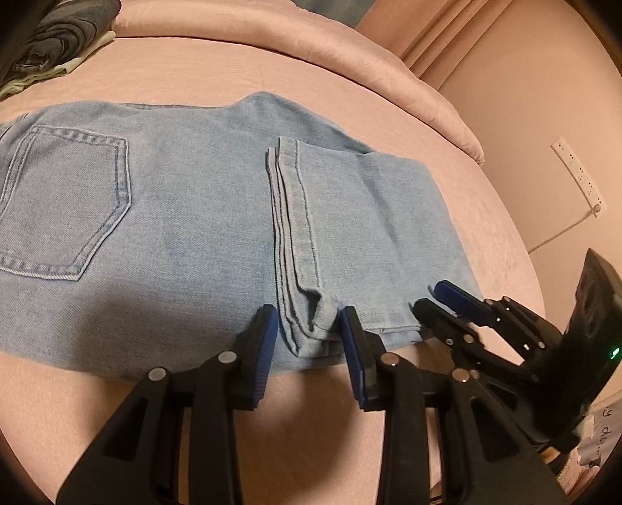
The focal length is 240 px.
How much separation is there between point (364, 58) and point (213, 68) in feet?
1.252

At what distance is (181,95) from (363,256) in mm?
234

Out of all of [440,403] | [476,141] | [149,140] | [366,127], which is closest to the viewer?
[440,403]

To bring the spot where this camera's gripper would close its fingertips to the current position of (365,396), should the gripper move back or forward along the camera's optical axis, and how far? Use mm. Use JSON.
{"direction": "back", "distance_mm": 65}

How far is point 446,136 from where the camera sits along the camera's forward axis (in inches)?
24.39

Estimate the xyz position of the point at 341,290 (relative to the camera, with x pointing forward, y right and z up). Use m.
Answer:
(0.134, 0.018, -0.022)

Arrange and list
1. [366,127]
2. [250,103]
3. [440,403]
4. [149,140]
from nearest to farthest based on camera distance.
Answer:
[440,403] < [149,140] < [250,103] < [366,127]

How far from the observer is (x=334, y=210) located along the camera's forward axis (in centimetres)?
16.0

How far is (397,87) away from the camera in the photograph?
0.479 m

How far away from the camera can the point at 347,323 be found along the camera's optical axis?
0.105 metres

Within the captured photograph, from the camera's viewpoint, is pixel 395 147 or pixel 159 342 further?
pixel 395 147

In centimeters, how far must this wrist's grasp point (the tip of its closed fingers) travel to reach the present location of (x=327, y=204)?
7.4

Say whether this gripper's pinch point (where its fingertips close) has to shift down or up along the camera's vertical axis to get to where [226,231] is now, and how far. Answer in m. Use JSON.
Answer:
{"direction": "up", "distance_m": 0.046}

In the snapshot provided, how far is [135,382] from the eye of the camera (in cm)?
7.5

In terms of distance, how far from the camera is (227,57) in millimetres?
271

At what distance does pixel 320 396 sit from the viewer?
11.4 centimetres

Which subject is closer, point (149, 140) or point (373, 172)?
point (149, 140)

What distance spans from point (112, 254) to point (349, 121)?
1.085 feet

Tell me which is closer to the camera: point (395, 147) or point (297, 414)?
point (297, 414)

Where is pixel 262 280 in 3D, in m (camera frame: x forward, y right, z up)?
(0.122, -0.025, -0.014)

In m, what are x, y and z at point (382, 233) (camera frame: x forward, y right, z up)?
(0.173, 0.054, 0.015)

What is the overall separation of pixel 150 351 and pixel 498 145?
5.170 ft

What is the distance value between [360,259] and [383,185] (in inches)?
3.18

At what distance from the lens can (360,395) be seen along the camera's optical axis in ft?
0.223

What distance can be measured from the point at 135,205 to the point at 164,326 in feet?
0.221

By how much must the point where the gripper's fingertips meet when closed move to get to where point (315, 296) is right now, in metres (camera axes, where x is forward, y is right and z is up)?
(-0.005, 0.003, 0.012)

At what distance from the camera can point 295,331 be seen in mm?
116
